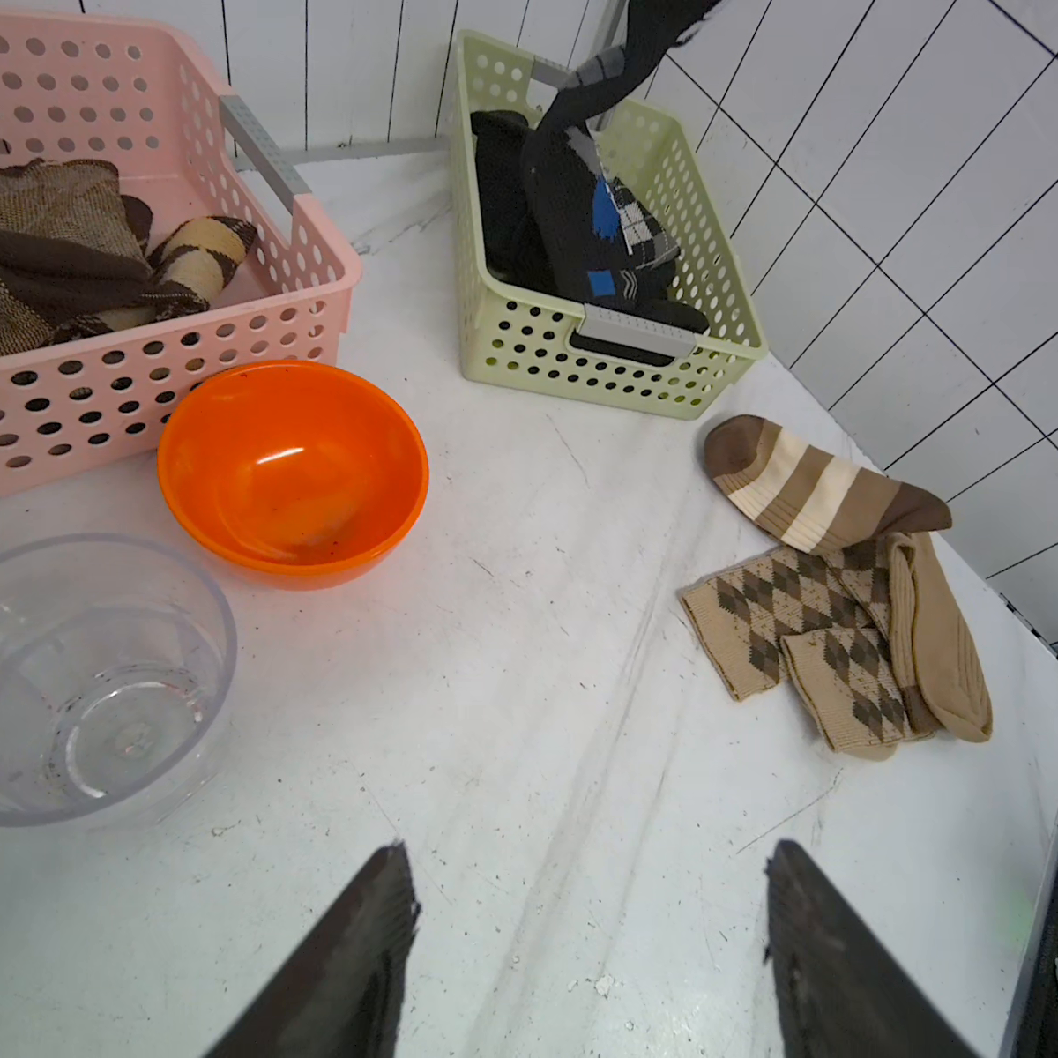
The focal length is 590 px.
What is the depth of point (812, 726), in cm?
38.1
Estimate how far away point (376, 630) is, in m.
0.30
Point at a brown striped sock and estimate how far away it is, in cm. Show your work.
Position in the image: (818, 501)
Opposite edges: (799, 548), (839, 457)
Span in the image = √((839 − 799)² + (548 − 457)²) = 99 px
True span ≈ 7.2 cm
Depth = focal length × true span / span in the image = 590 × 7.2 / 99 = 42.9 cm
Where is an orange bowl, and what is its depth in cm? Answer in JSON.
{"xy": [289, 453], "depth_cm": 30.6}
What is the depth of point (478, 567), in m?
0.34
